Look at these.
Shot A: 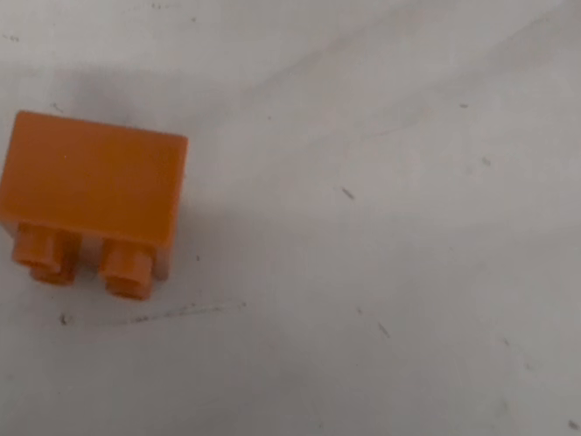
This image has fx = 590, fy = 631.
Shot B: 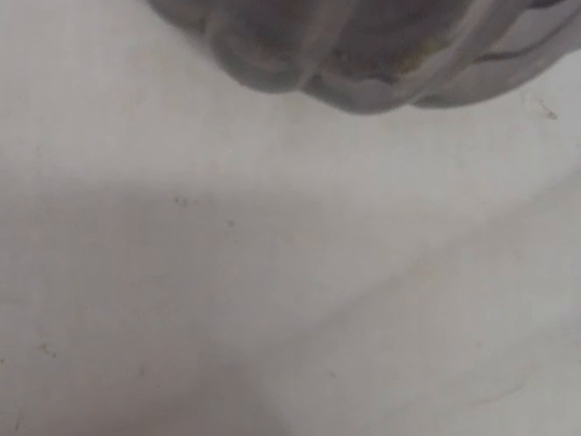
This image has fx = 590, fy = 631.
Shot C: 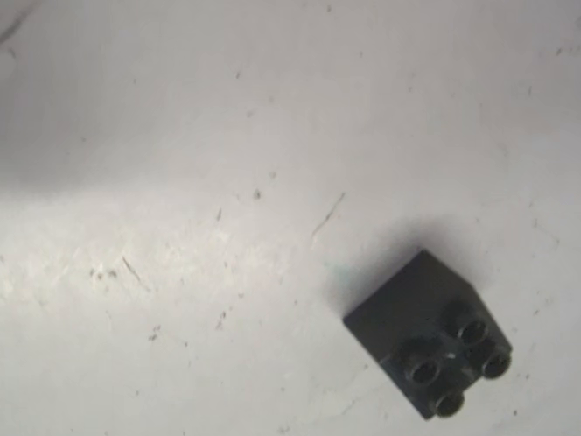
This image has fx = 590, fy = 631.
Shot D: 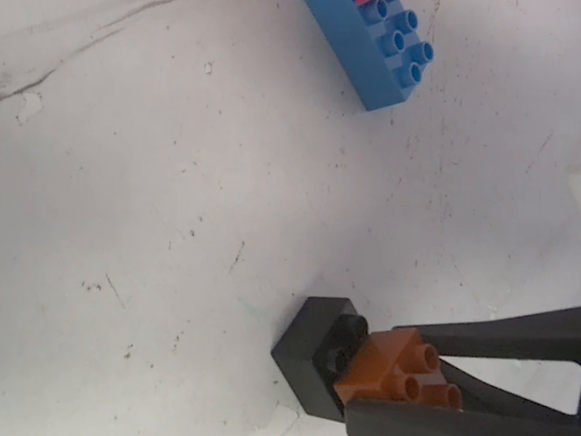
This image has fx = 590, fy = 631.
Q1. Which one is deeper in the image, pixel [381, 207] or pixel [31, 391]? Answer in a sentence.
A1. In this photo, of pixel [31, 391] and pixel [381, 207], the more distant one is pixel [381, 207].

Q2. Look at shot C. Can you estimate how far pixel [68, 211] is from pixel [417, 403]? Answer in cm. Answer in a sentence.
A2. Measured in 3D, the distance from pixel [417, 403] to pixel [68, 211] is 11.3 centimetres.

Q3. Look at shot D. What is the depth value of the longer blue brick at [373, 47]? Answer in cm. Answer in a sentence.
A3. The longer blue brick at [373, 47] is at a depth of 26.9 centimetres.

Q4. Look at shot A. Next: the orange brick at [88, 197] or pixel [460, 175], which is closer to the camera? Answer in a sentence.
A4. Between pixel [460, 175] and the orange brick at [88, 197], the nearer to the camera turns out to be the orange brick at [88, 197].

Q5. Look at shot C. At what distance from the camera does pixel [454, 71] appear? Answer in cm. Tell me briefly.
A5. The z-distance from the camera to pixel [454, 71] is 16.9 centimetres.

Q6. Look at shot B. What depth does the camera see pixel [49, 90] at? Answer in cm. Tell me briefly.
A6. The distance from the camera to pixel [49, 90] is 10.7 centimetres.

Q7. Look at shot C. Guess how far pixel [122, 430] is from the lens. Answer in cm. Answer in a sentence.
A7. Judging by eye, pixel [122, 430] is 17.0 centimetres from the camera.

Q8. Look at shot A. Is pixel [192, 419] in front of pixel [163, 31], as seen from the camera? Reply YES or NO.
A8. YES.

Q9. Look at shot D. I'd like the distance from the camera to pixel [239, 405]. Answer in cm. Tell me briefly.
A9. The depth at pixel [239, 405] is 21.8 centimetres.

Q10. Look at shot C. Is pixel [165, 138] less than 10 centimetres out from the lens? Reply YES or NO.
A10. NO.

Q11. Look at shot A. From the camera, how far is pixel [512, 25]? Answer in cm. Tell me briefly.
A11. The camera sees pixel [512, 25] at a depth of 16.0 centimetres.

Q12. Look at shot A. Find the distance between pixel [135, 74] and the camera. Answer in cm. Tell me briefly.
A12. Pixel [135, 74] appears at a camera distance of 13.7 centimetres.

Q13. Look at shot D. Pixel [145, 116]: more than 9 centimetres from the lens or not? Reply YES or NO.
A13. YES.

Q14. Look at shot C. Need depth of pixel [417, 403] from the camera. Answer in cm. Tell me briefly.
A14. Pixel [417, 403] sits 18.7 centimetres from the camera.

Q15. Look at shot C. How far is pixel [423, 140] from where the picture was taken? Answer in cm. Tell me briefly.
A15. The z-distance from the camera to pixel [423, 140] is 17.4 centimetres.

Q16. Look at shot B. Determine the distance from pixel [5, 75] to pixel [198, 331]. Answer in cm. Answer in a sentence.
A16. Pixel [198, 331] lies at a distance from pixel [5, 75] of about 5.9 centimetres.

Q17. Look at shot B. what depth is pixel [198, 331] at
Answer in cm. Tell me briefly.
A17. Pixel [198, 331] is at a depth of 10.6 centimetres.

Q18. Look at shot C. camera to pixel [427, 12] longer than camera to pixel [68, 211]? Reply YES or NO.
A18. YES.

